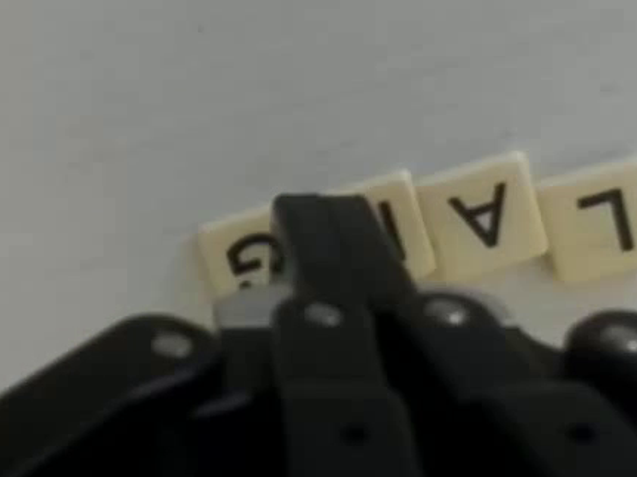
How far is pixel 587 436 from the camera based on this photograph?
0.104 metres

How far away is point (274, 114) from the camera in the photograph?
185 millimetres

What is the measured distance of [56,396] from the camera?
0.110 meters

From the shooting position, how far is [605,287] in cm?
20.4

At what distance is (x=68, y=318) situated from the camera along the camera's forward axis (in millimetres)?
193

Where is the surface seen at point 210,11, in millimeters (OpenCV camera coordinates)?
(-18, -38, 178)

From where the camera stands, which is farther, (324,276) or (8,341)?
(8,341)

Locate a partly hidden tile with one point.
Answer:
(402,222)

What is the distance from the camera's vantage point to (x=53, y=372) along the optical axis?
114mm

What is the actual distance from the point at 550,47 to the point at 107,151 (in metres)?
0.076

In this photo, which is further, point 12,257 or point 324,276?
point 12,257

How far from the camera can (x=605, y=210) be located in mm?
197

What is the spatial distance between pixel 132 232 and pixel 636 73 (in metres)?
0.089

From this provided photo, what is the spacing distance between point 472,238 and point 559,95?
0.093 feet

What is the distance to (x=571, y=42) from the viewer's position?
18.8 centimetres

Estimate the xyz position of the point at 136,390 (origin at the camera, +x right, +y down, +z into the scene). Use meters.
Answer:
(-0.019, 0.016, 0.112)

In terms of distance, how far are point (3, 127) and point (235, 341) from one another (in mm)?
72
